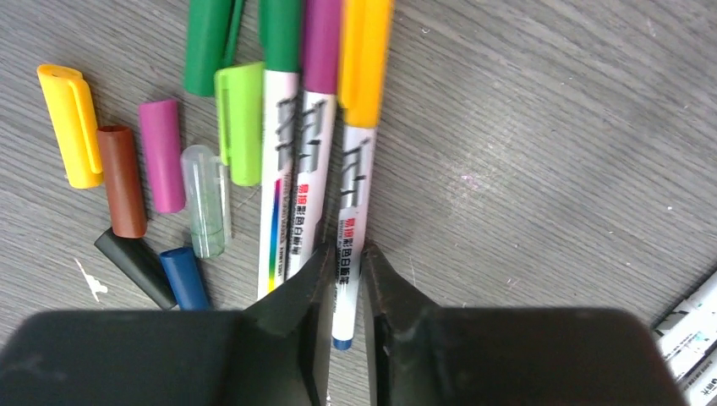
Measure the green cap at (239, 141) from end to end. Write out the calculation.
Actual size ≈ 4.0 cm
Edge pixels: (239, 66), (239, 184)
Size in pixels = 184 - 66 = 118 px
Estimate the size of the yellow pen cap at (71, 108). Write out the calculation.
Actual size ≈ 4.1 cm
Edge pixels: (59, 66), (93, 186)
Size in pixels = √((93 - 59)² + (186 - 66)²) = 125 px
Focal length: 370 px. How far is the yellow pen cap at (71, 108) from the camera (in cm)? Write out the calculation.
Depth = focal length × actual size / size in pixels = 370 × 4.1 / 125 = 12.1 cm
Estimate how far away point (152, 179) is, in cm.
13.1
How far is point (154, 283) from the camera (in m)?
0.152
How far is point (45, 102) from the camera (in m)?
0.130
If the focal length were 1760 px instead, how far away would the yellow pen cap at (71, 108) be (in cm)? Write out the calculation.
Depth = focal length × actual size / size in pixels = 1760 × 4.1 / 125 = 57.7 cm
